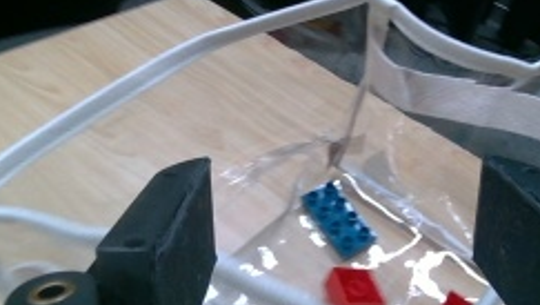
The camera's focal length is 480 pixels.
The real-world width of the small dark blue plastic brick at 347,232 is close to 2.8 centimetres.
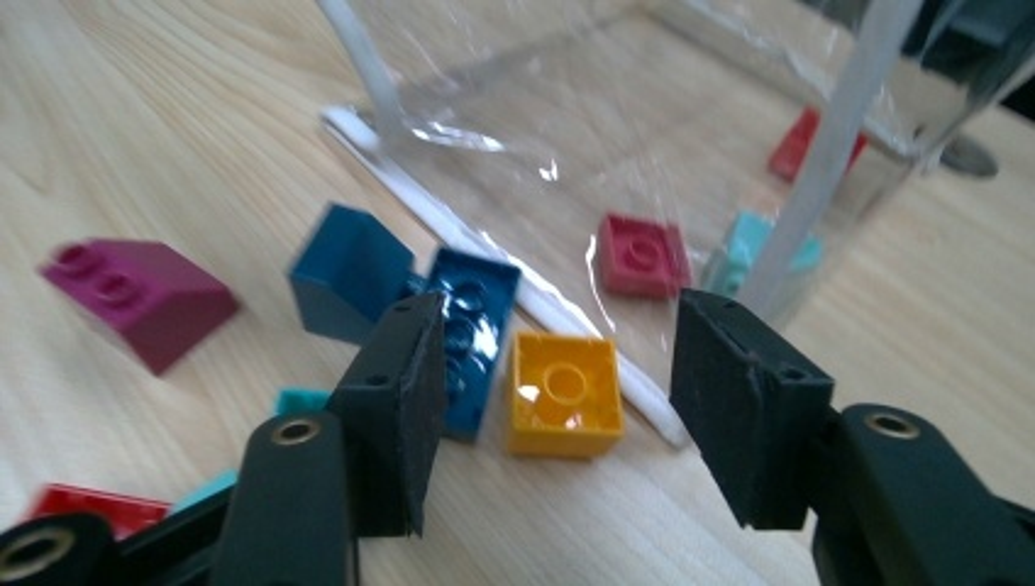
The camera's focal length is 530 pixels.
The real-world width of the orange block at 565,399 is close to 3.2 centimetres.
